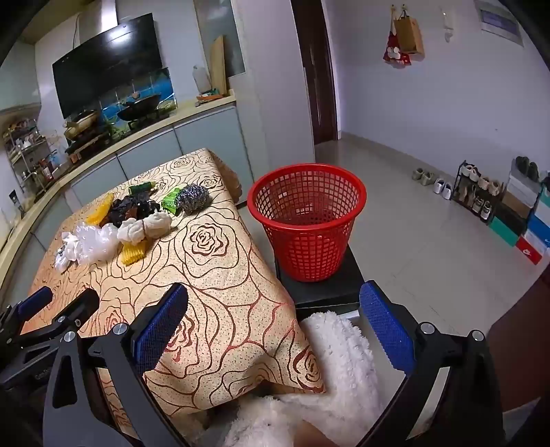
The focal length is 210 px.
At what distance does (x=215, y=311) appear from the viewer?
8.23 inches

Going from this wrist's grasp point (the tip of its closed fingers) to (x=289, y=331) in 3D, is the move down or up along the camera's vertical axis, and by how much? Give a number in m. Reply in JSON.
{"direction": "down", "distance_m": 0.063}

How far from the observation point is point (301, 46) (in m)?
1.525

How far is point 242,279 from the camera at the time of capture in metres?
0.237

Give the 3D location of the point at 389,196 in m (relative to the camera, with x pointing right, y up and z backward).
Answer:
(0.842, 0.214, -1.366)

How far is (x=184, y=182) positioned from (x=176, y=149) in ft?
2.507

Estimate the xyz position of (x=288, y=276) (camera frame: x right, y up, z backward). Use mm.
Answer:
(34, -110, -450)

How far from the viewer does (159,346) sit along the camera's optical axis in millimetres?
71

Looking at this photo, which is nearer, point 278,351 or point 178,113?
point 278,351

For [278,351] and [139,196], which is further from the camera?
[139,196]

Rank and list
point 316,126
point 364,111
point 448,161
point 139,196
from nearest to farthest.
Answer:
1. point 139,196
2. point 448,161
3. point 364,111
4. point 316,126

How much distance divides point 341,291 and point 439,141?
1750 millimetres

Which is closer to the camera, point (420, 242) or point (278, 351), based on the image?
point (278, 351)

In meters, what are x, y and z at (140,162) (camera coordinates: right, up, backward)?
(-0.746, 0.354, -0.982)

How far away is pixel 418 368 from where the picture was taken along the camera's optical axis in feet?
0.144

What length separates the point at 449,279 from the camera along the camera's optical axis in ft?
2.608

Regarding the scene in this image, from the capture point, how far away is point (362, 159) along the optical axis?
1842mm

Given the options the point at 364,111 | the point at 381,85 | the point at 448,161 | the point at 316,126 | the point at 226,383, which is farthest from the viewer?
the point at 316,126

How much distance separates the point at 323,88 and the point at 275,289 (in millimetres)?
2343

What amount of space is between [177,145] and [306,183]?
3.050 feet

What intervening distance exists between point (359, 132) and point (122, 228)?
2.417m

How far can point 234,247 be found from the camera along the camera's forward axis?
27.7 centimetres

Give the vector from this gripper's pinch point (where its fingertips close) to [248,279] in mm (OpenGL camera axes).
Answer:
(-30, -24, -107)

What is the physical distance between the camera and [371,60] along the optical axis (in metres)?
1.380

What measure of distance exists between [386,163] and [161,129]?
1.857 m

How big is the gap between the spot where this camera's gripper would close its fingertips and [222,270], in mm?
137

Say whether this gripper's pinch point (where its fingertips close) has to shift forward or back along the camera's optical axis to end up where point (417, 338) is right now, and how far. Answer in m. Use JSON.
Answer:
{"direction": "back", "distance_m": 0.071}
